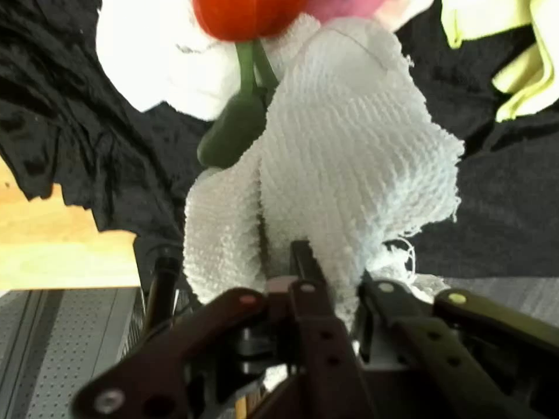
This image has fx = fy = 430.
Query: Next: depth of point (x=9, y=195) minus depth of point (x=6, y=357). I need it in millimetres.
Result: -538
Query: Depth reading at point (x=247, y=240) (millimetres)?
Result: 167
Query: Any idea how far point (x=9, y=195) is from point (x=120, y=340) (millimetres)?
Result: 876
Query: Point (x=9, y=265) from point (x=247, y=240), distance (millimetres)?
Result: 453
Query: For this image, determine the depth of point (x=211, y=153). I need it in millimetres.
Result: 358
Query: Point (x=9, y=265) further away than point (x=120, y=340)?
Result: No
